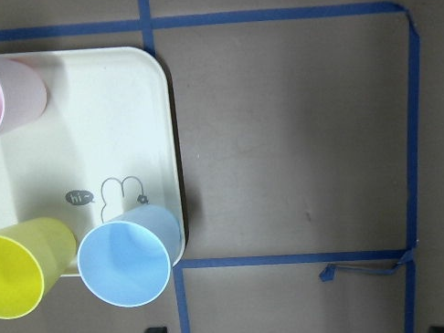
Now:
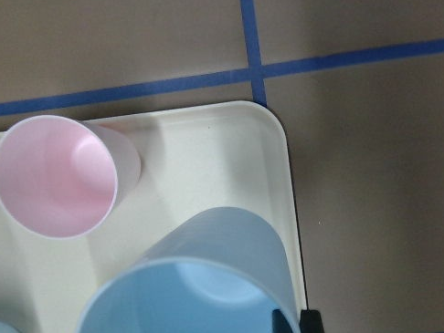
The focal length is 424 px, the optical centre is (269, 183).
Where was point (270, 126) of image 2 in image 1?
[153, 69]
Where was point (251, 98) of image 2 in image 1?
[141, 45]
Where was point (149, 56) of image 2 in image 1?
[55, 2]
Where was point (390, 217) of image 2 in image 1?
[257, 156]
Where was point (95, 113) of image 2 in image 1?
[10, 48]
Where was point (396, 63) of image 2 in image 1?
[265, 24]
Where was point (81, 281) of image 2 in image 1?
[0, 190]
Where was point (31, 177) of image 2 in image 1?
out of view
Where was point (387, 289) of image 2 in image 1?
[253, 216]
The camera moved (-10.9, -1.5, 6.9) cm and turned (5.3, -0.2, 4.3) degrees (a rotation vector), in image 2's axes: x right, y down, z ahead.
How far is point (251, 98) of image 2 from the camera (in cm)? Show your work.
In image 1: (141, 45)
Lens distortion: small
Corrected for the turn = (141, 45) rotated by (-5.3, 0.2, -4.3) degrees = (137, 97)
Parallax in x = 137 − 251 = -114 px
Pixels from centre = 137 − 269 = -132 px
Depth = (focal length × move right − pixels from centre × move ahead) ÷ parallax = (424 × (-10.9) − (-132) × 6.9) ÷ (-114) = (-4621.6 − (-910.8)) ÷ (-114) = -3710.8 ÷ (-114) = 32.6 cm
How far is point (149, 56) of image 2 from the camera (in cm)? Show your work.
In image 1: (55, 2)
Lens distortion: small
Corrected for the turn = (55, 2) rotated by (-5.3, 0.2, -4.3) degrees = (53, 63)
Parallax in x = 53 − 149 = -96 px
Pixels from centre = 53 − 269 = -216 px
Depth = (focal length × move right − pixels from centre × move ahead) ÷ parallax = (424 × (-10.9) − (-216) × 6.9) ÷ (-96) = (-4621.6 − (-1490.4)) ÷ (-96) = -3131.2 ÷ (-96) = 32.6 cm
